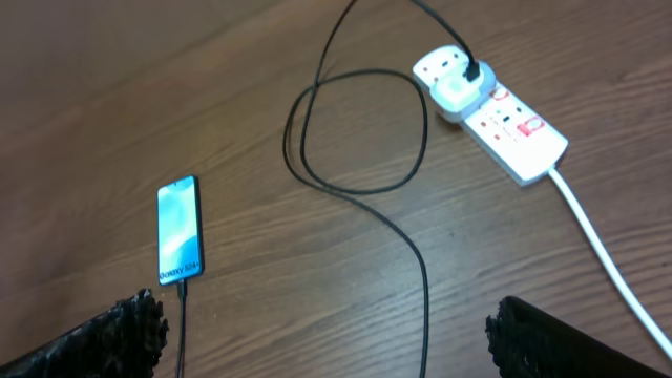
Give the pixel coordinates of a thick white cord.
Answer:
(599, 242)

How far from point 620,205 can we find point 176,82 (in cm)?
69.1

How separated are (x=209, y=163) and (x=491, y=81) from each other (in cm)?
41.6

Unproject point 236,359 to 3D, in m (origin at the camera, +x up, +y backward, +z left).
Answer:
(-0.214, -0.421, 0.119)

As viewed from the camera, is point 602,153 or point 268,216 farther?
point 268,216

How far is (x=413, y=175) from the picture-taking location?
0.425 m

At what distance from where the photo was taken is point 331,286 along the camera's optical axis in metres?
0.414

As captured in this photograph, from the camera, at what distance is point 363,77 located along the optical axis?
1.637 ft

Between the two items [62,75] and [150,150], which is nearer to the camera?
[150,150]

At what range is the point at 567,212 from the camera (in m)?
0.357

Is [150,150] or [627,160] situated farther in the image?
[150,150]

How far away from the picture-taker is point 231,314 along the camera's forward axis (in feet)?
1.455

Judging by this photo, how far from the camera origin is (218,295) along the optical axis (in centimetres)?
45.9

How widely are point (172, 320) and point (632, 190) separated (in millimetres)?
572

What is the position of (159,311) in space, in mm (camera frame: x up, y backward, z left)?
(-34, -92, 47)

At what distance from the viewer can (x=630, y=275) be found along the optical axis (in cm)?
32.2

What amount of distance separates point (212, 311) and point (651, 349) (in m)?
0.470

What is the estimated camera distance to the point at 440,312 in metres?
0.365
